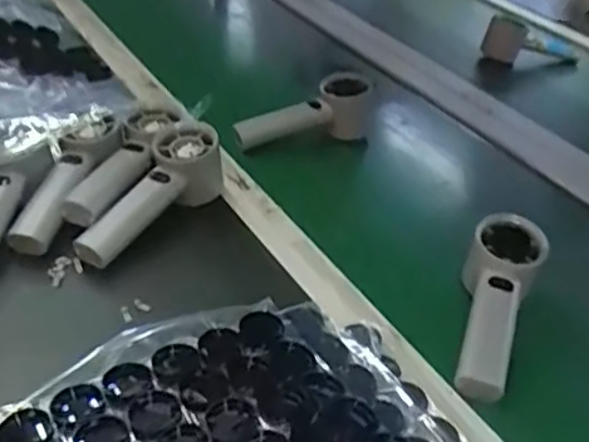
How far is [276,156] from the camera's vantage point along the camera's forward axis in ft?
2.583

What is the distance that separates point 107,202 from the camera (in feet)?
1.988

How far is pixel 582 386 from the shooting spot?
120.2cm

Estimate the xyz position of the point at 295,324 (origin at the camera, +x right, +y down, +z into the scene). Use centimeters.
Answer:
(0.1, 7.3, 50.7)

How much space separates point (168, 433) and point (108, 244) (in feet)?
0.749

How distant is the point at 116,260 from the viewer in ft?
1.922

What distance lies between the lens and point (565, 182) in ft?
3.523

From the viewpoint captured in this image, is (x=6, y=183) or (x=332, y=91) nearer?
(x=6, y=183)

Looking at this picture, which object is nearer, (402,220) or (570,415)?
(402,220)

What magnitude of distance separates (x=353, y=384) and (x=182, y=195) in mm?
253

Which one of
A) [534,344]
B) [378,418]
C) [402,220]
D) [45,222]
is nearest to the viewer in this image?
[378,418]

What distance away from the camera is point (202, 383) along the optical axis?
441 millimetres

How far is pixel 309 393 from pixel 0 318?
28.8 centimetres

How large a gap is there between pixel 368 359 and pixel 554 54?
818 mm

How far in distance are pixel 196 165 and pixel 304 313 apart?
178mm

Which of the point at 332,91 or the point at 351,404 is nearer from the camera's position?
the point at 351,404

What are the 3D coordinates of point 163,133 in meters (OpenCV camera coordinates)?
(-0.123, -0.082, 0.679)

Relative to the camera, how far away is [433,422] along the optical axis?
0.445 m

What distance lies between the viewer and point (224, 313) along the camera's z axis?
481 millimetres

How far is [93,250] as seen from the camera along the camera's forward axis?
1.907ft

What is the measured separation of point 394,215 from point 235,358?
499mm

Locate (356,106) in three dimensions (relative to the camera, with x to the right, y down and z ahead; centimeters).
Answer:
(7.0, -13.0, 80.7)

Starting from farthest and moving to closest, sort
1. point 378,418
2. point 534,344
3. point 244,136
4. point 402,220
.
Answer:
1. point 534,344
2. point 402,220
3. point 244,136
4. point 378,418
